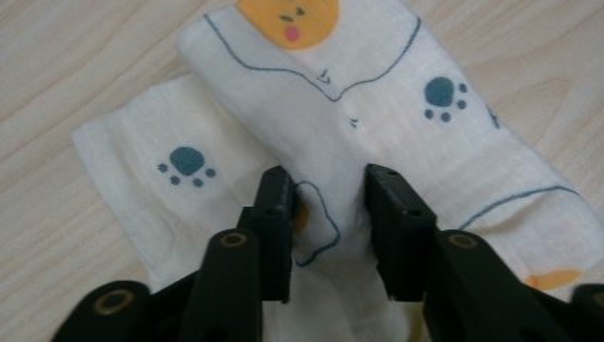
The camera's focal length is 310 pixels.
> I'd like the distance from the camera to the surface at (x=299, y=14). In cm, please. Return JSON.
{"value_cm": 10.0}
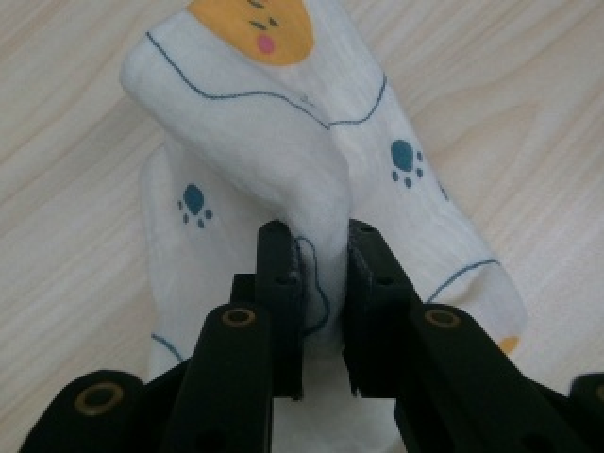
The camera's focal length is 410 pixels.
> I'd like the distance from the camera to the cloth at (x=276, y=142). In cm, please. Return JSON.
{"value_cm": 8.7}
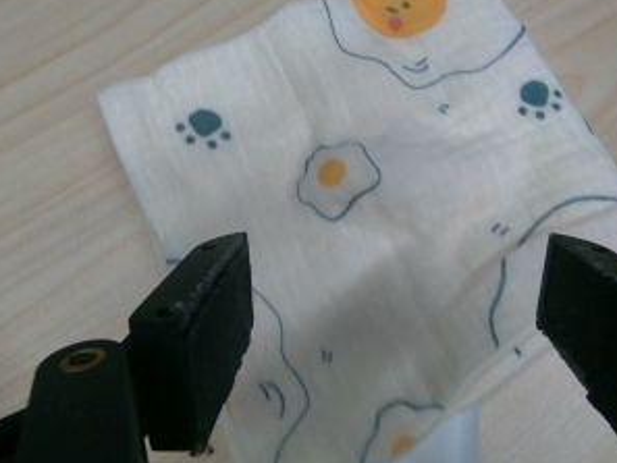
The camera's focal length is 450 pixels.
> I'd like the distance from the camera to the surface at (x=144, y=59). In cm, please. Return JSON.
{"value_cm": 18.3}
